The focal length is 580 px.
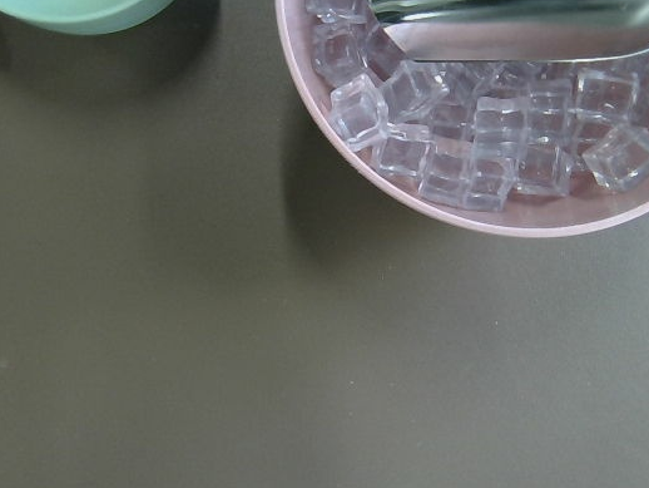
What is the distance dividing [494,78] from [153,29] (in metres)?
0.19

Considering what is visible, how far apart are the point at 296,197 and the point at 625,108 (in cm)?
16.8

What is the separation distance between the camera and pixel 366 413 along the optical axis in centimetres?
31.2

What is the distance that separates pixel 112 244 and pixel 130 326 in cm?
4.6

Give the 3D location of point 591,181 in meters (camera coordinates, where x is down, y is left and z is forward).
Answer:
(-0.029, -0.124, 0.266)

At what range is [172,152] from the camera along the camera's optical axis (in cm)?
32.3

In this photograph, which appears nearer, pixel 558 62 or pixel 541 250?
pixel 558 62

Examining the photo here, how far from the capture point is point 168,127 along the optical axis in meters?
0.32

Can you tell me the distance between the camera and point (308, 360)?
0.31m

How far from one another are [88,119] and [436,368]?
0.774 ft

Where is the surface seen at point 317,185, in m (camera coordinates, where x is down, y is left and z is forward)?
(-0.033, 0.004, 0.320)

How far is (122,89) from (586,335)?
0.952 feet

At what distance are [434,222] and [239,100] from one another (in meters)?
0.13

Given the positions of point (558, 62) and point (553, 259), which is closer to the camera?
point (558, 62)

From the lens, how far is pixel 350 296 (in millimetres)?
316

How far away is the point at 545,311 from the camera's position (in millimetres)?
313

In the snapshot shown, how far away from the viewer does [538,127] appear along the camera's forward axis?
26.4 cm

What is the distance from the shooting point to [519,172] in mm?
271

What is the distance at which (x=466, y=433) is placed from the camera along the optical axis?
0.31 meters

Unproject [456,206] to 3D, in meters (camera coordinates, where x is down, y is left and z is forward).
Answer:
(-0.018, -0.063, 0.275)

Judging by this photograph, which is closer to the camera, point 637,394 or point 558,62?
point 558,62
